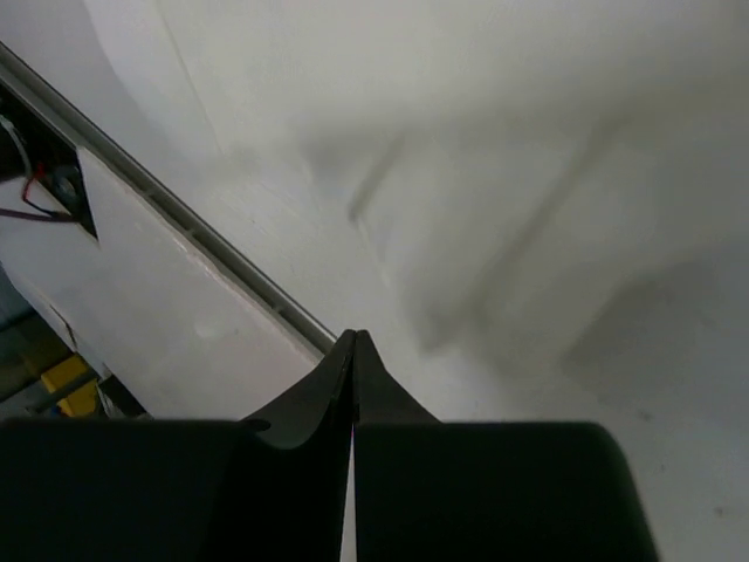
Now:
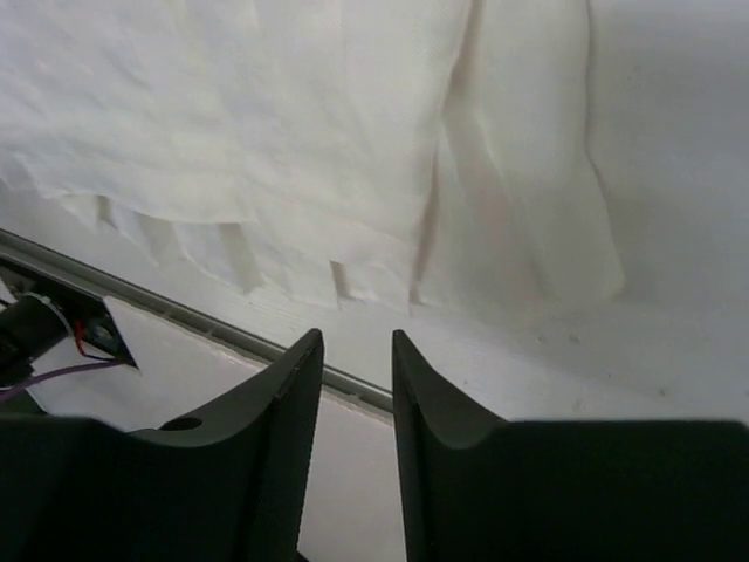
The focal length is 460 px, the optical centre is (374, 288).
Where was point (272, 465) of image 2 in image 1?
on the gripper
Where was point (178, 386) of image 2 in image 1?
[137, 275]
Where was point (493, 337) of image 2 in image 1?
[536, 371]
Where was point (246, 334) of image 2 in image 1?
[233, 250]
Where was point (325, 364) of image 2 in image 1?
[315, 318]
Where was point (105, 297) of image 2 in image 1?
[80, 148]
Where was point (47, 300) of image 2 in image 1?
[9, 125]
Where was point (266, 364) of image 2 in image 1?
[245, 292]
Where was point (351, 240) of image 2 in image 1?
[412, 194]
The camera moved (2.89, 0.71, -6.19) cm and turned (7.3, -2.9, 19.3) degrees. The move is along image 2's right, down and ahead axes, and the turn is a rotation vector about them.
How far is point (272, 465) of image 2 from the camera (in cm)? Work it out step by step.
In image 1: it moves with the camera, so can't triangulate
Depth ≈ 7.5 cm
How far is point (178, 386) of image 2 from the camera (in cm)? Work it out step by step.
In image 1: (137, 275)
Lens distortion: small
With the camera's turn undone = (137, 275) rotated by (-7.3, 2.9, -19.3) degrees = (181, 407)
Disparity in y = 407 - 386 = 21 px
Pixels from centre = 407 - 288 = 119 px
Depth = (focal length · move down - pixels from centre · move ahead) / disparity = (460 · 0.71 - 119 · (-6.19)) / 21 = (326.6 - (-736.61)) / 21 = 1063.21 / 21 = 50.6 cm
